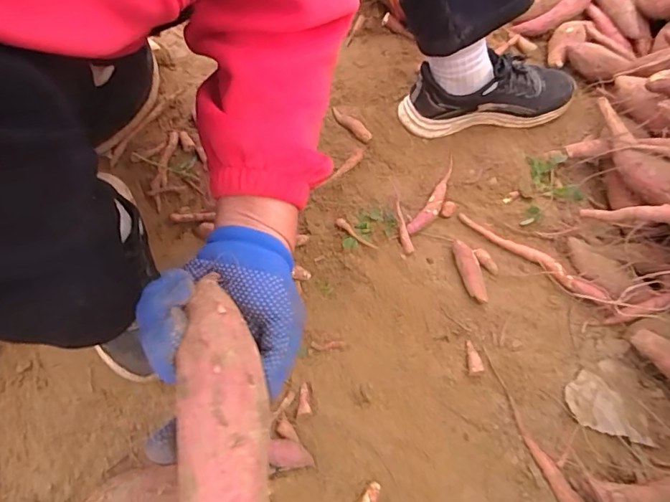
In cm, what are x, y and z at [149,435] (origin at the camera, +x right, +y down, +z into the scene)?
(-19.4, 19.3, 48.6)

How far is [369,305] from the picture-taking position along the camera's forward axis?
0.550 m

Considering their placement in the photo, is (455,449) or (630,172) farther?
(630,172)

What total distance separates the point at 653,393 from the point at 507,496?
8.16 inches

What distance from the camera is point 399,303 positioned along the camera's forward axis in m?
0.555

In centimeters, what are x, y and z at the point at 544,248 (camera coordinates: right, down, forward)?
(26.6, -0.3, 59.3)

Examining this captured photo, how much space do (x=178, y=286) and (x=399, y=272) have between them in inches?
13.10

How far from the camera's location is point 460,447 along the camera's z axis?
0.490 meters

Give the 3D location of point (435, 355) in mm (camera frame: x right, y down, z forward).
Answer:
(115, 120, 533)

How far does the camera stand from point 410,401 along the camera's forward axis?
0.504 metres

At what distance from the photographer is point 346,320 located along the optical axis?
54.2 cm

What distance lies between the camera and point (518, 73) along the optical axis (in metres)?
0.660

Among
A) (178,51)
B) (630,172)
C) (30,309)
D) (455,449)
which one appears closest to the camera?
(30,309)

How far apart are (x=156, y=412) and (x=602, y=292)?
0.521 m

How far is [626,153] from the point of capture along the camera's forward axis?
57.9 cm

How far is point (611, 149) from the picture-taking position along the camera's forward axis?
601 mm

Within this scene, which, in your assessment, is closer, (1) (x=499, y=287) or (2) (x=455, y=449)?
(2) (x=455, y=449)

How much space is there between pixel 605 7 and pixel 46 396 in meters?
0.946

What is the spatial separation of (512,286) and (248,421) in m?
0.432

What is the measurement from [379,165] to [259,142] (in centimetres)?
34.5

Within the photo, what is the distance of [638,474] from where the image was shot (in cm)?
47.0

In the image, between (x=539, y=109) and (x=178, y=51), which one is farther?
(x=178, y=51)

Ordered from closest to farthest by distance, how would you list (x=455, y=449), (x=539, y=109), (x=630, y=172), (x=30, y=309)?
(x=30, y=309)
(x=455, y=449)
(x=630, y=172)
(x=539, y=109)
